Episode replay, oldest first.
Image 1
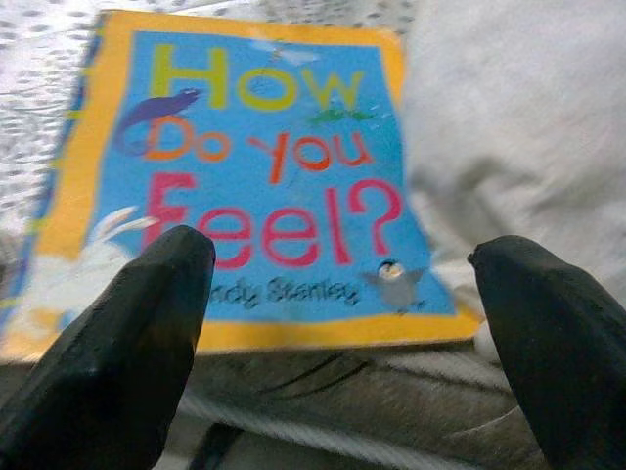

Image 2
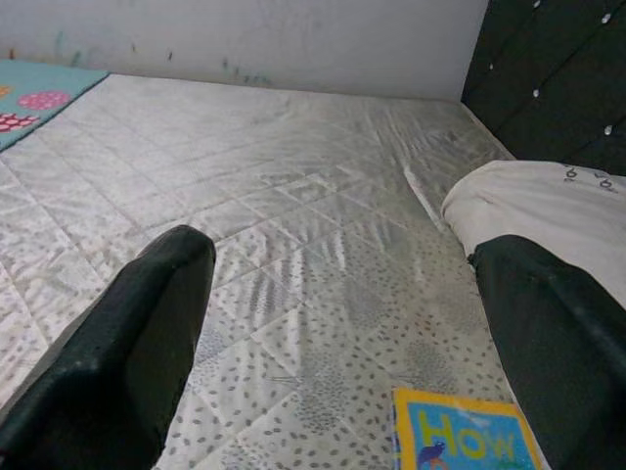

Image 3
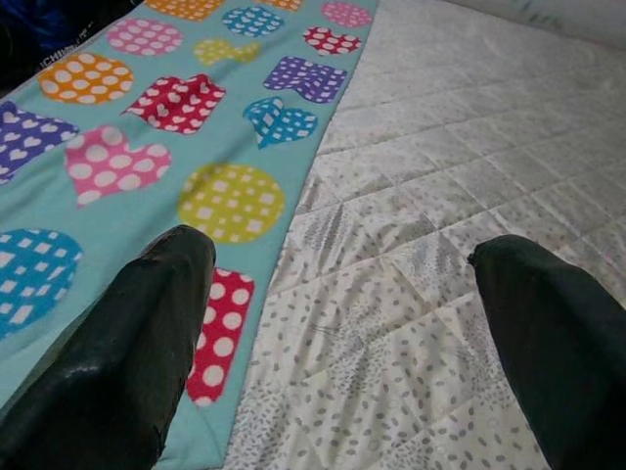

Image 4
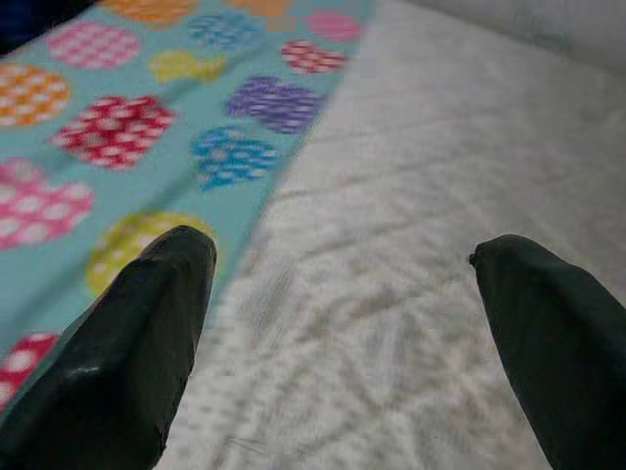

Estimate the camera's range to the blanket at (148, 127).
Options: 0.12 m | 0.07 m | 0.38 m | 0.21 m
0.38 m
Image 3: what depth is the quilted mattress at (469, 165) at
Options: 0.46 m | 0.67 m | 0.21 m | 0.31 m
0.46 m
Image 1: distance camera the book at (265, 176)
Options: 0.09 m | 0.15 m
0.15 m
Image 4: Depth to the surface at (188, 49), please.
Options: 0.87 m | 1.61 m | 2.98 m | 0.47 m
0.47 m
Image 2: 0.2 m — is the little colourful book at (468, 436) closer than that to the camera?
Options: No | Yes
No
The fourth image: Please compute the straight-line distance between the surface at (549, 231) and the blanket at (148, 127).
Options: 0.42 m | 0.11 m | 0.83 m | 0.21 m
0.42 m
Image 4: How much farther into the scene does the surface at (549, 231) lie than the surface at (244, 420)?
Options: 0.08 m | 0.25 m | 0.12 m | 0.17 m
0.17 m
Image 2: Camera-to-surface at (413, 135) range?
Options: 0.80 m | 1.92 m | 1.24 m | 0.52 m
0.80 m
